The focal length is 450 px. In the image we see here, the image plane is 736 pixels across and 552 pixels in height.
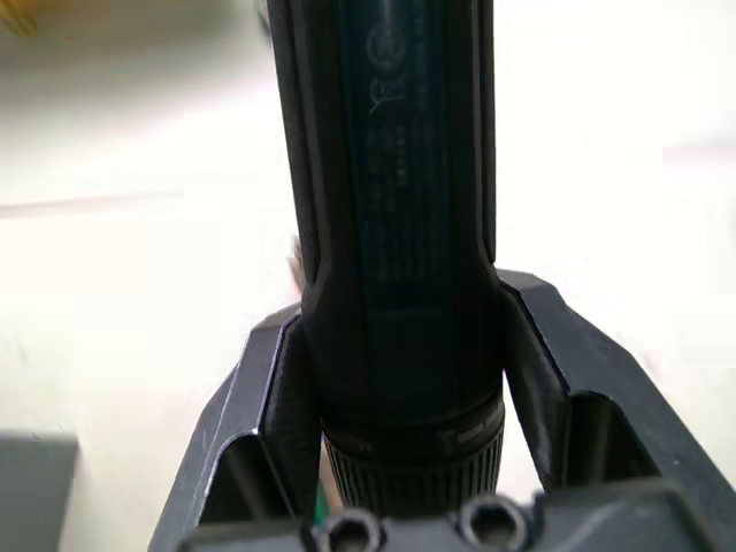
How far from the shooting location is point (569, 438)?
0.061 metres

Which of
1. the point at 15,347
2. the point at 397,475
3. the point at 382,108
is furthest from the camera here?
the point at 15,347

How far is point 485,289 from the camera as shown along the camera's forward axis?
7.2 cm

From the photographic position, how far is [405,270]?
0.217ft

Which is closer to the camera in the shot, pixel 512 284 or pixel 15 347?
pixel 512 284

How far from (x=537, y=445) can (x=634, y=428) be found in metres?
0.015

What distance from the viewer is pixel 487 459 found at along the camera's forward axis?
0.084 meters

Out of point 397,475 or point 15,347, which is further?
point 15,347

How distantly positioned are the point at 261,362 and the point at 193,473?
0.018m

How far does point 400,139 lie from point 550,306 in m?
0.034

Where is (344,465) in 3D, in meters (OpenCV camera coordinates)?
(-0.005, 0.035, 0.084)

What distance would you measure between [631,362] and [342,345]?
0.138 ft

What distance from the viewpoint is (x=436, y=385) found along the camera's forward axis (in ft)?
0.241

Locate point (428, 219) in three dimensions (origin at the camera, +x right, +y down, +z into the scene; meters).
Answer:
(0.008, -0.008, 0.064)

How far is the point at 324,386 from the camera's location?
0.078 metres

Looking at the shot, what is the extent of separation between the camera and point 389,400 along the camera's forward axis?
0.075 metres

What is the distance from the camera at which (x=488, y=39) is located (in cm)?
6.3

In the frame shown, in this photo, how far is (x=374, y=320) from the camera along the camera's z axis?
6.9 centimetres

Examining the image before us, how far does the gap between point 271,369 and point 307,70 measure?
0.140ft

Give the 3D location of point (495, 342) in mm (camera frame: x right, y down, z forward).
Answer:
(21, 11, 76)

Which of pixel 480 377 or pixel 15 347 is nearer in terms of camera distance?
pixel 480 377

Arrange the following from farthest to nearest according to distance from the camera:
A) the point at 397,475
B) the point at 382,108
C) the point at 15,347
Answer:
the point at 15,347 → the point at 397,475 → the point at 382,108
